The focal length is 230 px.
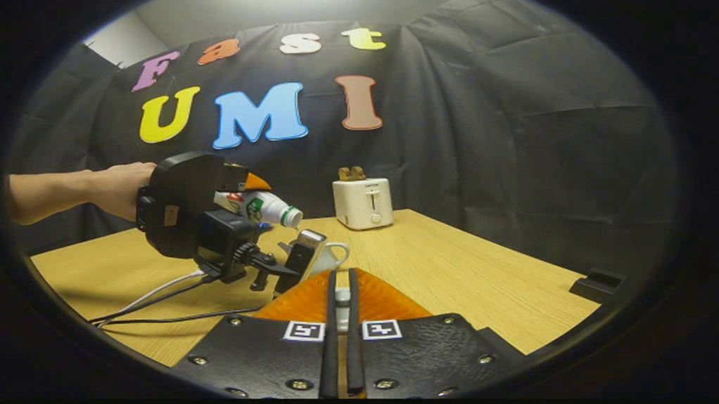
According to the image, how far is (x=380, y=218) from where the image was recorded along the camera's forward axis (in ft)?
1.979

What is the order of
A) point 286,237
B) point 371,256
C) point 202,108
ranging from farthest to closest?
1. point 202,108
2. point 286,237
3. point 371,256

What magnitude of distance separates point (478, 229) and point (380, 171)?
1.447 feet

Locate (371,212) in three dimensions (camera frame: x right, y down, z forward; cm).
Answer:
(3.1, 3.2, 59.5)

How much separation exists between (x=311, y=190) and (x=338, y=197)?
0.136 m

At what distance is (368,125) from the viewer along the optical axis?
80.6 cm

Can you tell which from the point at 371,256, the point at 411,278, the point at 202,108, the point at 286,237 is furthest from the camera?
the point at 202,108

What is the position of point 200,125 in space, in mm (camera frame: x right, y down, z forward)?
(-605, -333, 653)

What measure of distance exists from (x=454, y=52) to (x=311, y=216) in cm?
99.5

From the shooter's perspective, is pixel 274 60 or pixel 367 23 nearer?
pixel 274 60

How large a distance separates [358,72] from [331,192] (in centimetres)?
58.6

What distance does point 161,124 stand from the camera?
597mm

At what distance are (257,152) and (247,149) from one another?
3.8 centimetres

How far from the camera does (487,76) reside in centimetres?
62.6

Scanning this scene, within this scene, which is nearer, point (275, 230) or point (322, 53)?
point (275, 230)

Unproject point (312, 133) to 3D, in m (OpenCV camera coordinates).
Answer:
(-0.163, -0.277, 0.753)

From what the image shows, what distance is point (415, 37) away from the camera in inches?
31.54

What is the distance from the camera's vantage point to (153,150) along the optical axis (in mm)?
589

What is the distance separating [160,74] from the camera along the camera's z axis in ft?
1.971

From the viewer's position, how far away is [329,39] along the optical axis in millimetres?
782

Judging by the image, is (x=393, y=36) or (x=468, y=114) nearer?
(x=468, y=114)

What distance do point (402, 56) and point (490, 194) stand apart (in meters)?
0.772

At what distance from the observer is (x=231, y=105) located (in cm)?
68.3
